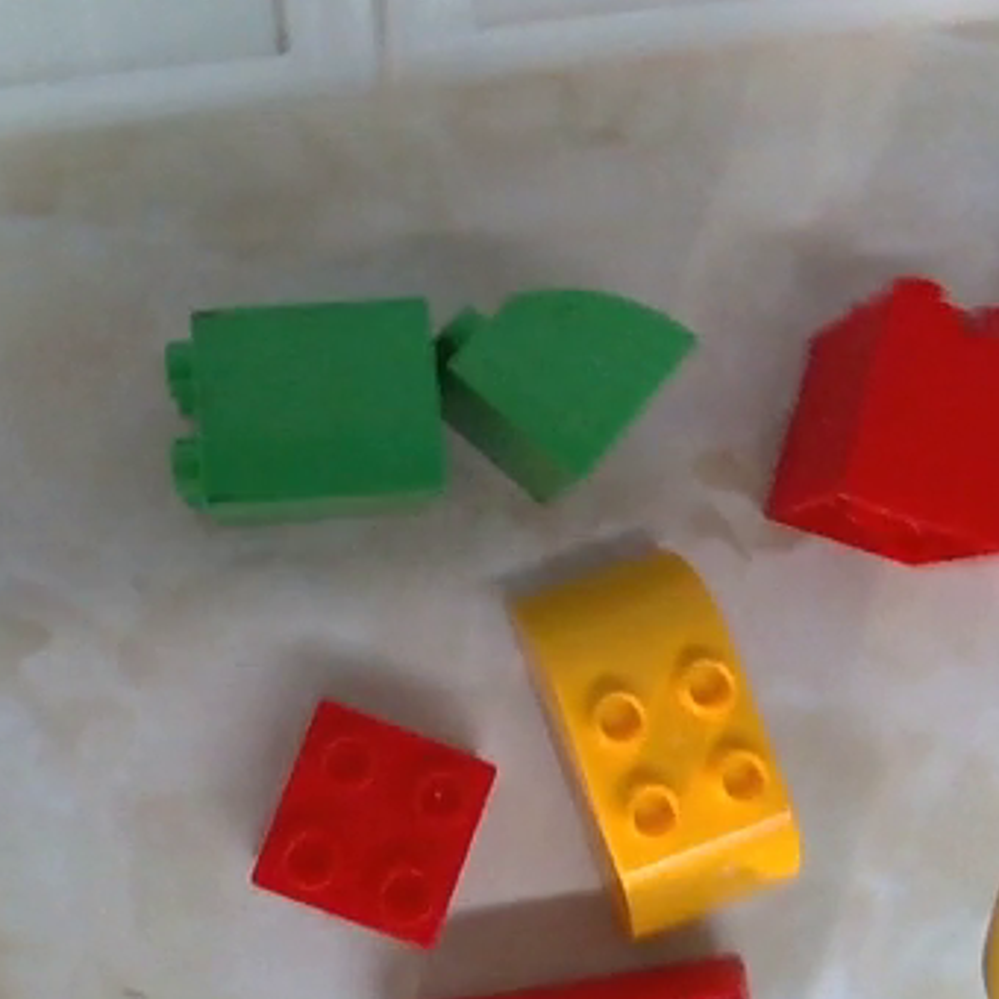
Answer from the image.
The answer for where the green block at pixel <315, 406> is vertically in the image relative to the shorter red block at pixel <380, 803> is up.
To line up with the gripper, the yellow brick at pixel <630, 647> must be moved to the left in this image.
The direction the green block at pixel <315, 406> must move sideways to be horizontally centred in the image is right.
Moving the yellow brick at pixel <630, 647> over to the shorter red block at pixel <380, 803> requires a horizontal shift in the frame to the left.
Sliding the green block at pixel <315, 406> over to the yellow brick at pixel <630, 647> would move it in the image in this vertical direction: down.
